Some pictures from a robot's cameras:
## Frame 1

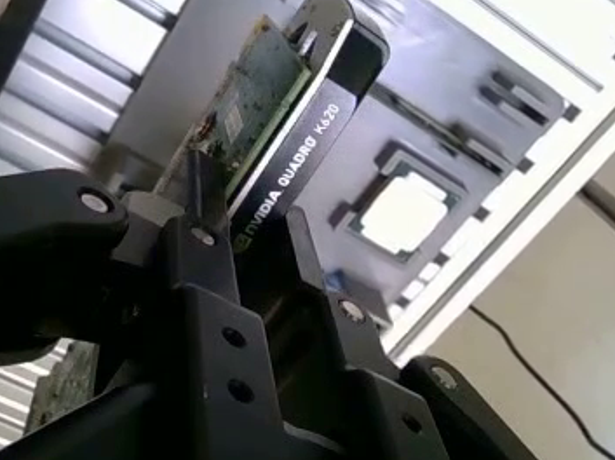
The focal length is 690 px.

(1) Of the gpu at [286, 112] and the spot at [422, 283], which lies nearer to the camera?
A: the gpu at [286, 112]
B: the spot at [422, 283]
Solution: A
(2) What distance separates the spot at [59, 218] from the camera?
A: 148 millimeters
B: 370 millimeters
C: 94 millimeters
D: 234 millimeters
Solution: C
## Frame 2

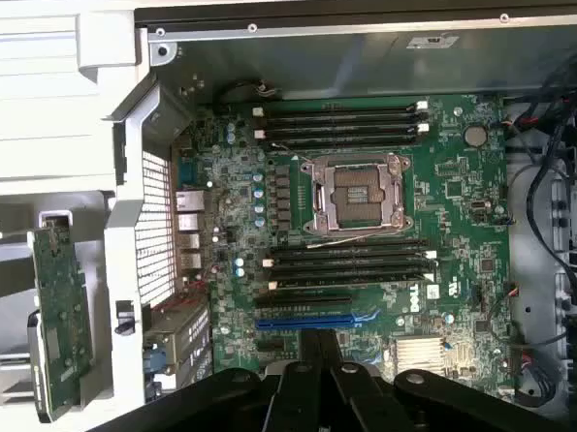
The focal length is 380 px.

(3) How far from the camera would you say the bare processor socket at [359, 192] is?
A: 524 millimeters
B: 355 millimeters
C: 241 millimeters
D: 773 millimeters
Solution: B
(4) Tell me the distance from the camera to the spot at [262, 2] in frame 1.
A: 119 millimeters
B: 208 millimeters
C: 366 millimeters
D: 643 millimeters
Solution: C
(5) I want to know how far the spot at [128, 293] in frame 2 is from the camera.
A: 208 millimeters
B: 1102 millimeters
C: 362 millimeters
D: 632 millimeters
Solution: A
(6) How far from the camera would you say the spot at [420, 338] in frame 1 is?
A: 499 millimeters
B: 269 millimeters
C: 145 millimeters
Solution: A
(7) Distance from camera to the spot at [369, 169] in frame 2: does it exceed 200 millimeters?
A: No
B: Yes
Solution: B
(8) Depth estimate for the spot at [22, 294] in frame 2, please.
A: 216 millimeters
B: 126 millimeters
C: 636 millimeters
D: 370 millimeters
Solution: D
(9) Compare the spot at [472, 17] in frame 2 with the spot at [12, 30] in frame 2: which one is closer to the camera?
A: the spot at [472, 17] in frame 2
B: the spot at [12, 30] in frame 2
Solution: A
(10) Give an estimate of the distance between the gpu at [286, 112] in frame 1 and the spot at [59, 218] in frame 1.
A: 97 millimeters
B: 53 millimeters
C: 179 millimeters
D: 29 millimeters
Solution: B
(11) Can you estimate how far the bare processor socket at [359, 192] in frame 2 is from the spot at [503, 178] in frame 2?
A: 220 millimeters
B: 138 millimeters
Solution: B
